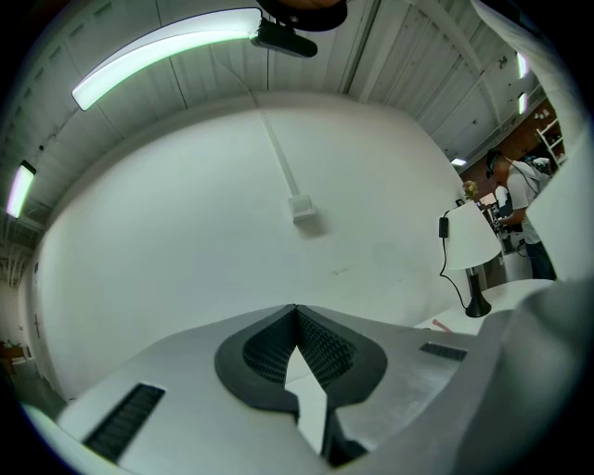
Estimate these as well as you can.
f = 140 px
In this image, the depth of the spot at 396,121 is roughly 84.0 cm.
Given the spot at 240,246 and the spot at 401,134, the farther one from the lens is the spot at 401,134.
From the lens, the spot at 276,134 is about 61.8 cm away.
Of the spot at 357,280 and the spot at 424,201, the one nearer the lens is the spot at 357,280.
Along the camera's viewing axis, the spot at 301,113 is 71.4 cm out.
